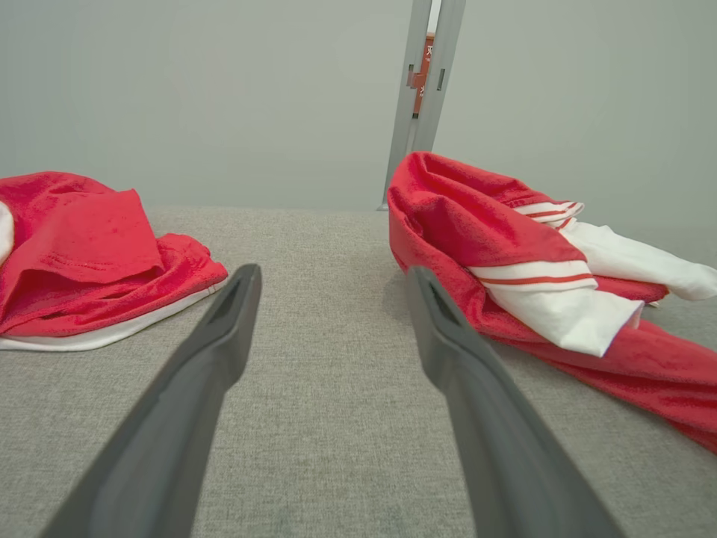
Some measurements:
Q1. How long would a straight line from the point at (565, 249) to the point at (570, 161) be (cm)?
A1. Roughly 63.3 cm.

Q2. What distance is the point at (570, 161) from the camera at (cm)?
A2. Roughly 76.1 cm.

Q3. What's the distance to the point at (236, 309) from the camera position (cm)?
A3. Roughly 8.6 cm.

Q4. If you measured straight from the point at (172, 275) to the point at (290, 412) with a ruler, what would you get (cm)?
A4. Roughly 12.9 cm.

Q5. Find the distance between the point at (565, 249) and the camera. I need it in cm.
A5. Roughly 23.9 cm.

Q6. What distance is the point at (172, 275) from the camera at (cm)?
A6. Roughly 24.8 cm.

